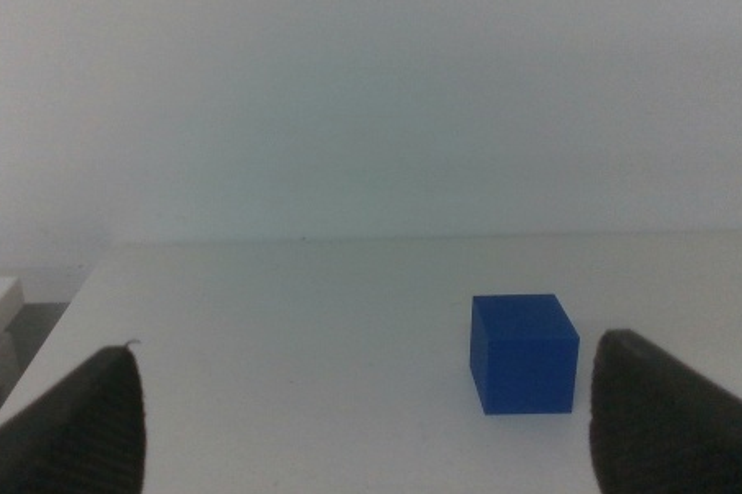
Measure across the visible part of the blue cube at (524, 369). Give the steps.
Physical size ≈ 6.9 cm
Opposite edges: (524, 295), (524, 413)
Size in pixels = 413 − 295 = 118 px
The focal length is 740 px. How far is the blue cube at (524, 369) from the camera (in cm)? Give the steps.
Depth = focal length × physical size / size in pixels = 740 × 6.9 / 118 = 43.3 cm
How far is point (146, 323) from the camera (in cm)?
53.5
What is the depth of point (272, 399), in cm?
44.9
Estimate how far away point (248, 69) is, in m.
0.603
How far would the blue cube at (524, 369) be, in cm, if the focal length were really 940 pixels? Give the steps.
Depth = focal length × physical size / size in pixels = 940 × 6.9 / 118 = 55.0 cm
